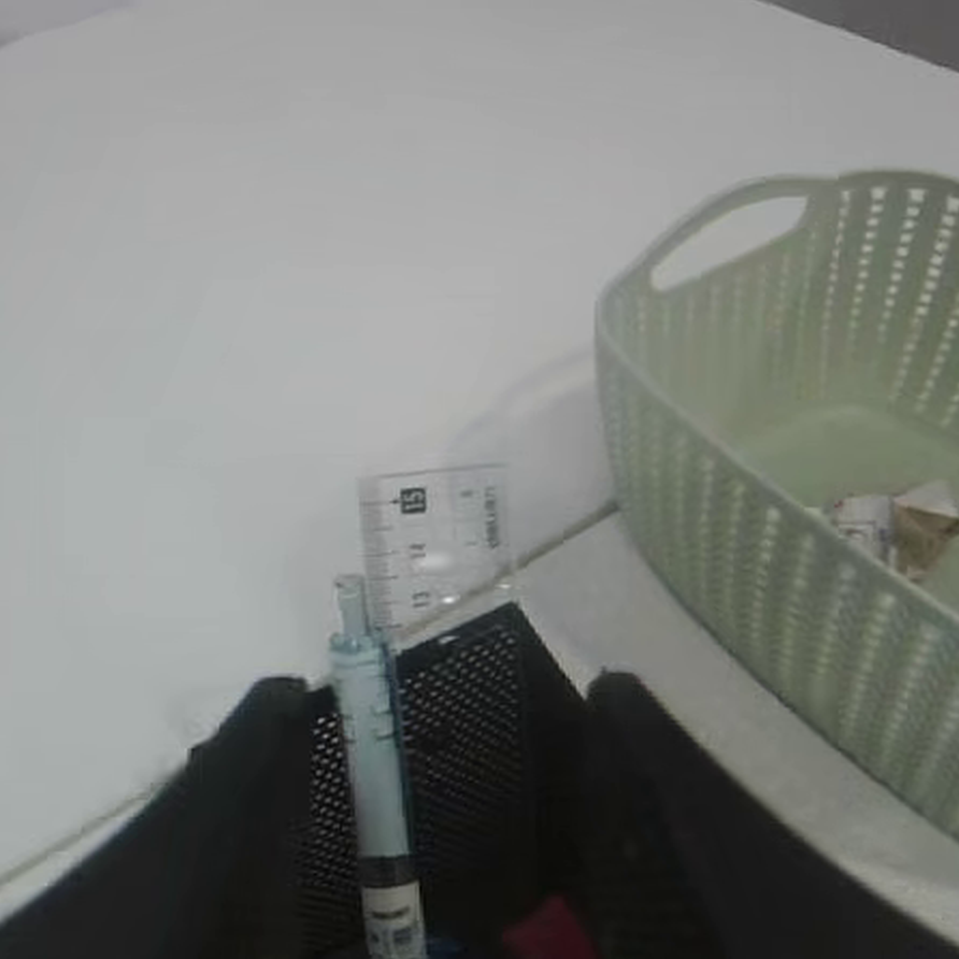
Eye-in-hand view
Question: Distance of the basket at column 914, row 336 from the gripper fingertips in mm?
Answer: It's 321 millimeters.

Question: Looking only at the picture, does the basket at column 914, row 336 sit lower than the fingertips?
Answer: No.

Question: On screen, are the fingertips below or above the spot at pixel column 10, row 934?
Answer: The fingertips appear above the spot at pixel column 10, row 934 in the photo.

